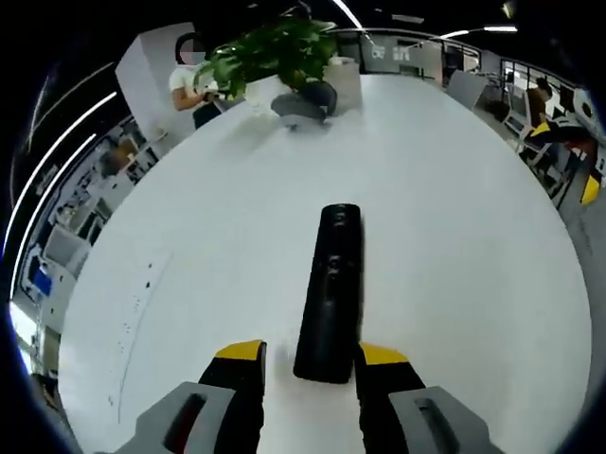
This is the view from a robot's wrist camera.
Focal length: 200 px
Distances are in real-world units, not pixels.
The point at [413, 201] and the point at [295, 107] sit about 267 millimetres from each other.
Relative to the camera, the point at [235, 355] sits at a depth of 84 millimetres.
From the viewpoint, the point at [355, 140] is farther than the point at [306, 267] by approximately 127 millimetres.
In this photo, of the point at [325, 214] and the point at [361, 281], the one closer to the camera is the point at [361, 281].
